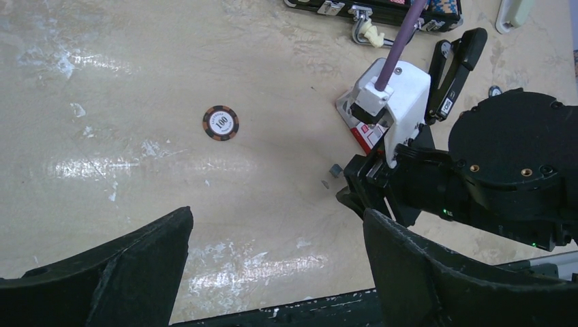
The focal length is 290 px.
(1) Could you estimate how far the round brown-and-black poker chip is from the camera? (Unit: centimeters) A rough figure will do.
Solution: 33
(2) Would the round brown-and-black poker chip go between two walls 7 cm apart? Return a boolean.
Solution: true
